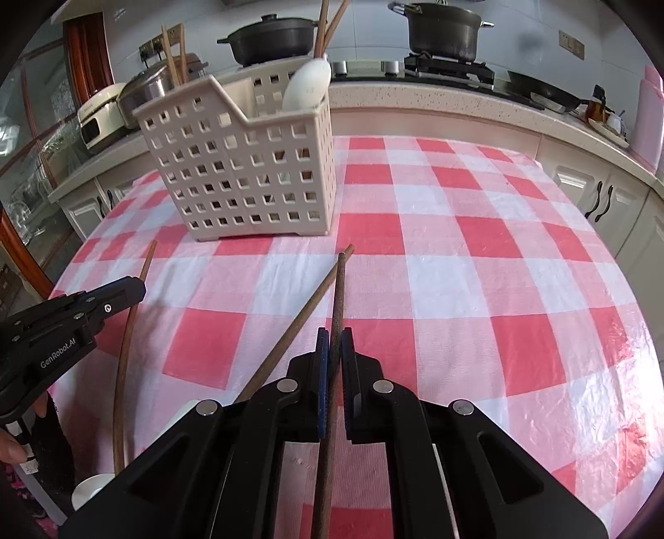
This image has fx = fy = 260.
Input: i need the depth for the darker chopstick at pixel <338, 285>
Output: The darker chopstick at pixel <338, 285> sits about 17.2 cm away.
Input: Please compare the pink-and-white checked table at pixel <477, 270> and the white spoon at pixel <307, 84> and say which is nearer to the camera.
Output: Looks like the white spoon.
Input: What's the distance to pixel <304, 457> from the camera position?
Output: 10.6 cm from the camera.
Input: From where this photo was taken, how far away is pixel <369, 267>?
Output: Pixel <369, 267> sits about 18.9 cm away.
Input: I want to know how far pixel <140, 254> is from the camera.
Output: Close to 23.4 cm.
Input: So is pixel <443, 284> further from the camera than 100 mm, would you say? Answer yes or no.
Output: yes
